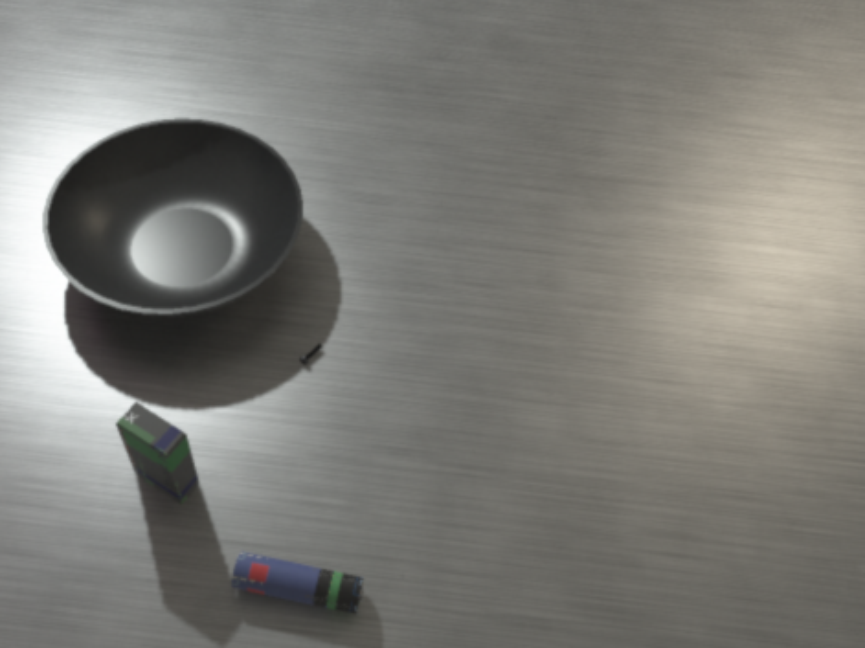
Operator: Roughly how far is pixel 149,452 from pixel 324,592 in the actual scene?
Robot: ~4.4 inches
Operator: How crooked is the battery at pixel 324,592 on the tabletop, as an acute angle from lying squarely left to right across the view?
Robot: ~10 deg
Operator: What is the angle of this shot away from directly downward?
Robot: ~35 deg
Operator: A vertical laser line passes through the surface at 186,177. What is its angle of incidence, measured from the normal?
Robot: ~37 deg
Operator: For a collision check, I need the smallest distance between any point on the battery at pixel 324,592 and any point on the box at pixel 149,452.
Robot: ~1.8 inches
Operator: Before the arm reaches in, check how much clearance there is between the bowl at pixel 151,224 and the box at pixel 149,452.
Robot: ~2.6 inches
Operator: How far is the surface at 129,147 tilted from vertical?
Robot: ~30 deg
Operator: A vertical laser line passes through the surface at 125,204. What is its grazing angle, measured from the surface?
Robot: ~57 deg
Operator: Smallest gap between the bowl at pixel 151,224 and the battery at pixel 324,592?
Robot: ~5.4 inches
